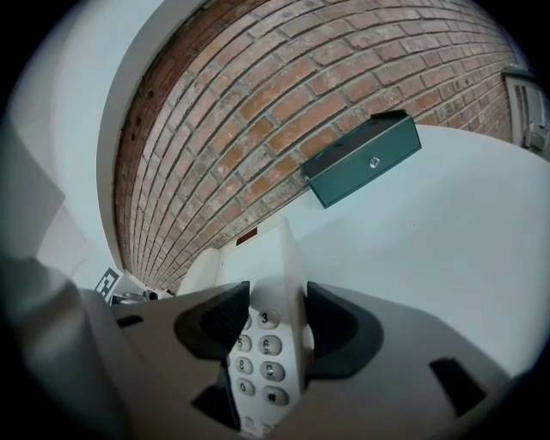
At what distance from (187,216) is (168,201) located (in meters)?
0.109

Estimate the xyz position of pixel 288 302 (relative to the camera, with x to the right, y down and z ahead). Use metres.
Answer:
(0.009, 0.060, 0.085)

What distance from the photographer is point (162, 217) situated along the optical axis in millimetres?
523

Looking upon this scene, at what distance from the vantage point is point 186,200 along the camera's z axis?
1.484 feet

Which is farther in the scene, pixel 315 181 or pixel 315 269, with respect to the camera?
pixel 315 181

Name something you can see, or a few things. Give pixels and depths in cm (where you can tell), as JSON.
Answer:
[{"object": "green box", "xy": [365, 159], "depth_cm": 18.7}, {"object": "keypad", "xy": [257, 351]}]

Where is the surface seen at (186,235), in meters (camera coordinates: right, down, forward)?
(-0.446, 0.078, 0.567)

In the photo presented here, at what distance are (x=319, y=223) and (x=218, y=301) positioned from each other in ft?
0.714

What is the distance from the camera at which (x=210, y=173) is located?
0.383m

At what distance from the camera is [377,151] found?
0.175 meters

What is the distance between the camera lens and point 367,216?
0.565 ft

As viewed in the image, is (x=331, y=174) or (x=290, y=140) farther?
(x=290, y=140)

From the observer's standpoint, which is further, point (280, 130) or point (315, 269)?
point (280, 130)

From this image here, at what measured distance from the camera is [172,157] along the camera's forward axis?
36.0cm

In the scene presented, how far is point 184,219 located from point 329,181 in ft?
1.919

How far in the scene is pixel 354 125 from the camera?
26.6cm

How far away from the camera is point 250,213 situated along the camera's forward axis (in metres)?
0.451

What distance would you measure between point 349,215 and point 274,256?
0.157 metres
